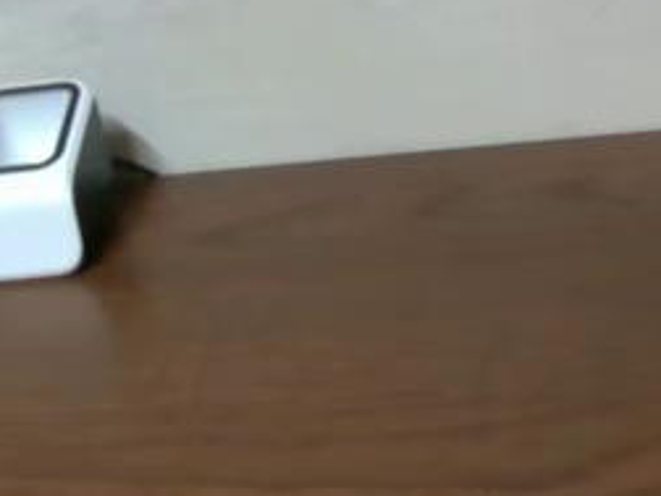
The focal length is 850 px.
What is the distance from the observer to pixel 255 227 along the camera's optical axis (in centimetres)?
53.0

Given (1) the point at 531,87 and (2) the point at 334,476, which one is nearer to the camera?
(2) the point at 334,476

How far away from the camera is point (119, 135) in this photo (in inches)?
23.66

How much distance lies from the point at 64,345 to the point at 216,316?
81 millimetres

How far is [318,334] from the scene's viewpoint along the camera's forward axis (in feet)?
1.381

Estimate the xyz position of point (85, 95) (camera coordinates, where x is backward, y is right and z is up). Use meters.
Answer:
(-0.529, -0.152, 0.093)

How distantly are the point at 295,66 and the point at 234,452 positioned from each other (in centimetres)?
29.5

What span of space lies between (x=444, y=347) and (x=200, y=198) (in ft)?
0.784

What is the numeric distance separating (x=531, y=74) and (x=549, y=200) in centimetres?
9.8

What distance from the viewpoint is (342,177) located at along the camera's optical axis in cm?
57.3

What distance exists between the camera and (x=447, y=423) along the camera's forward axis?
35.4cm

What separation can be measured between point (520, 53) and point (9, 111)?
0.324 metres

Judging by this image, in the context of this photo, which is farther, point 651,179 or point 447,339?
point 651,179

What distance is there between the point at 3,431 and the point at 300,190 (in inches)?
9.96

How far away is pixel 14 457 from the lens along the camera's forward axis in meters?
0.372

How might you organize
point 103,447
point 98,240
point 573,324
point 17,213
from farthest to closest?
point 98,240
point 17,213
point 573,324
point 103,447

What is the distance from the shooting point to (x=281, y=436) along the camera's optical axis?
1.184 feet

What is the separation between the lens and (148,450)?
1.194ft

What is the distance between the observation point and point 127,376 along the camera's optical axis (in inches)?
16.28

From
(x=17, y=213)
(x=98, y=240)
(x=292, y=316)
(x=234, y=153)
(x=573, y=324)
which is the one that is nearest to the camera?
(x=573, y=324)

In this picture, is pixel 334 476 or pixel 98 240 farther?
pixel 98 240

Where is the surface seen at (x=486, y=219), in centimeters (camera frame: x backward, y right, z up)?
(-49.8, 9.1, 1.6)

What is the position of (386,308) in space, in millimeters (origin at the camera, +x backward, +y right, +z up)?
(-433, 29, -31)
